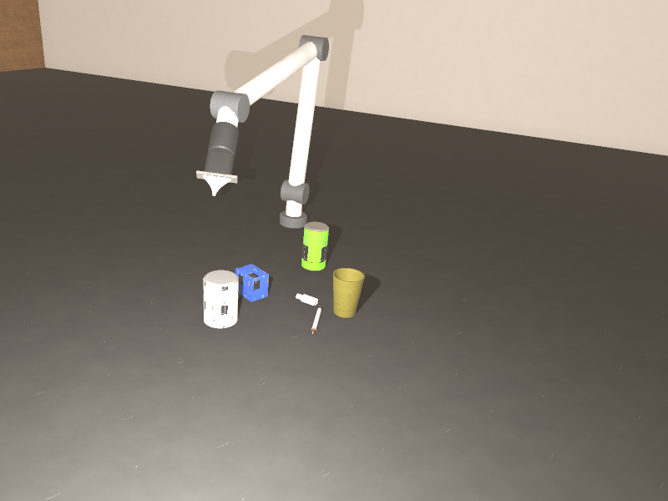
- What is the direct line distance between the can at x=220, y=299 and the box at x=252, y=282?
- 0.14 meters.
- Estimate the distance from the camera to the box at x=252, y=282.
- 1.30 meters.
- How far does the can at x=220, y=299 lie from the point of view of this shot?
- 1.17 meters.
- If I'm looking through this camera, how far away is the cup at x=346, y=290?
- 1.26 meters.
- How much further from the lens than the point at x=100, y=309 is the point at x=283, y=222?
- 0.55 meters.
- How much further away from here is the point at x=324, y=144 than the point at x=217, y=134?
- 1.62 meters.
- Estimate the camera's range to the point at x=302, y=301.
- 1.35 meters.
